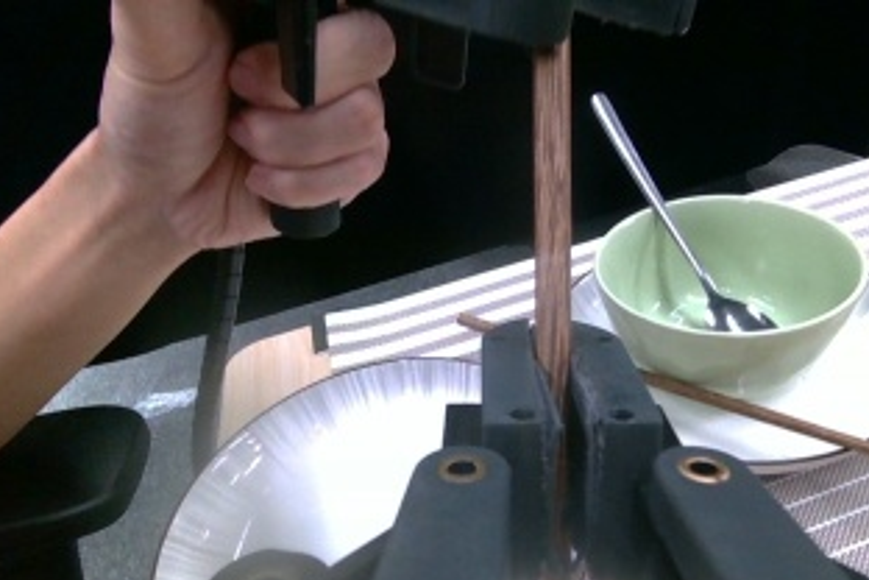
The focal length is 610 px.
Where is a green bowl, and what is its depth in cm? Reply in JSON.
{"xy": [781, 257], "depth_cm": 31.8}
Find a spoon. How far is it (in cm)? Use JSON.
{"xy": [733, 316], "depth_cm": 30.7}
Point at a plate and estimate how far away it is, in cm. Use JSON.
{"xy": [859, 388], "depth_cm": 29.9}
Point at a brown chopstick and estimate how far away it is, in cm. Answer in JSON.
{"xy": [683, 388], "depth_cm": 27.4}
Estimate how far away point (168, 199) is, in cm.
21.6
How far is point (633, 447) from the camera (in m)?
0.076
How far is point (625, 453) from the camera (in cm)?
7.6
